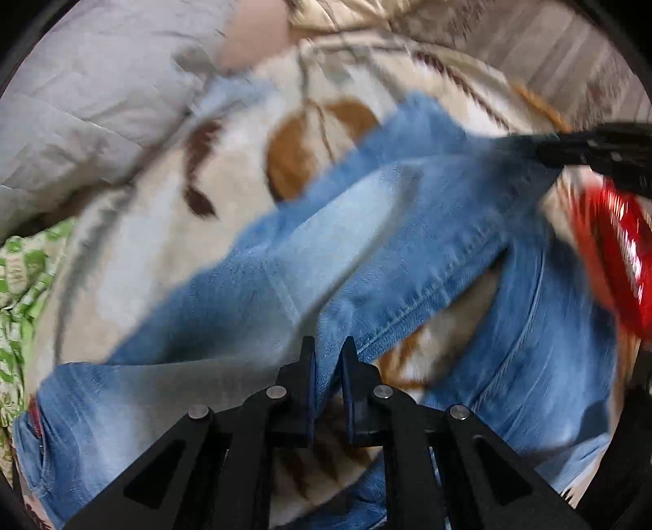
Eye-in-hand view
Input: Is it the case that the spot at x=509, y=157 is closer to the camera than the patterned blanket at x=163, y=212?
Output: Yep
Input: What's the depth of the spot at x=435, y=338 in this frame? Tell me briefly.
Output: 12.3cm.
Input: Nearer to camera: the spot at x=359, y=390, or the spot at x=466, y=387? Answer in a sentence.
Output: That would be the spot at x=359, y=390.
